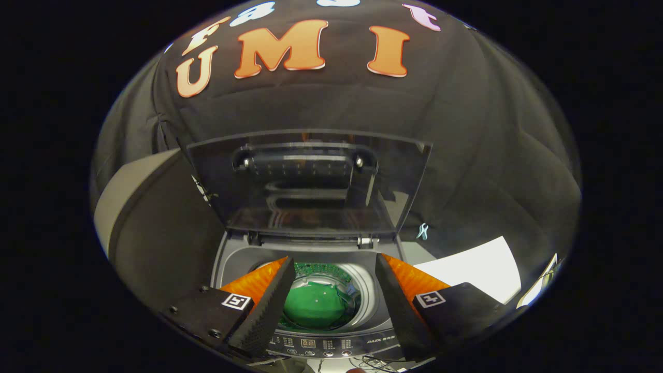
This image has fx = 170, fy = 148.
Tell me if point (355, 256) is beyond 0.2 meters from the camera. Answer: Yes
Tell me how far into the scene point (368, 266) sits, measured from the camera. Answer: 0.359 meters
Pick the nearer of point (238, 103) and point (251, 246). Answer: Point (251, 246)
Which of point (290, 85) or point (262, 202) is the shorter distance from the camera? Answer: Point (262, 202)
